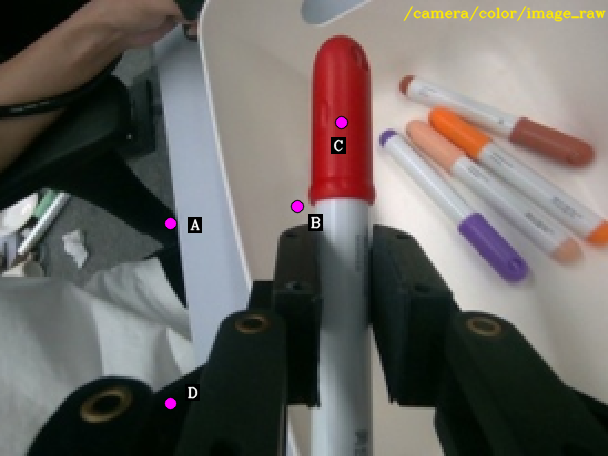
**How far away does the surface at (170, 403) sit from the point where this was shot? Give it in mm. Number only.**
61

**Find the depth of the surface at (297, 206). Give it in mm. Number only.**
238

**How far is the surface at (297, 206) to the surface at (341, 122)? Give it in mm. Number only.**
135

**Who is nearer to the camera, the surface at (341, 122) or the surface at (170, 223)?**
surface at (341, 122)

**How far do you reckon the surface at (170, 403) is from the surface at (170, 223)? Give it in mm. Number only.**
590

